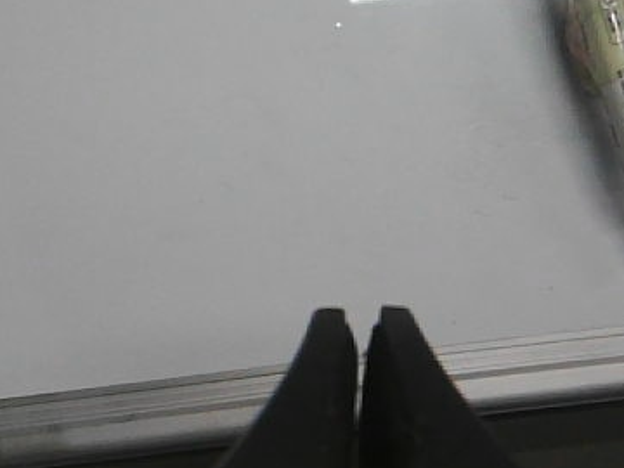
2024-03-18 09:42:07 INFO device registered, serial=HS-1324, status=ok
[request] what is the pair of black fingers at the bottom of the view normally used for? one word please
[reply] gripping
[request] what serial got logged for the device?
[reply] the logged serial is HS-1324.
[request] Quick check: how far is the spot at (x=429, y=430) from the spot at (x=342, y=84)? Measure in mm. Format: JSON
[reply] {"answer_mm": 224}
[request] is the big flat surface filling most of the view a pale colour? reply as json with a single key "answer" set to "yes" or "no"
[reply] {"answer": "yes"}
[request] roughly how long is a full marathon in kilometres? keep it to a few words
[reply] about 42 kilometres
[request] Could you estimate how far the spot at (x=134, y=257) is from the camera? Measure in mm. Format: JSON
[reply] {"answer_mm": 289}
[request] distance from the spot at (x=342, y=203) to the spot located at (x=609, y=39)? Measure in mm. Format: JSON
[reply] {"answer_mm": 105}
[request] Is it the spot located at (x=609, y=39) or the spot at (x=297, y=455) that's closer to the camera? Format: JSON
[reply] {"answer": "spot at (x=297, y=455)"}
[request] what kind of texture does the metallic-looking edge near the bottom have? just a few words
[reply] long parallel ridges
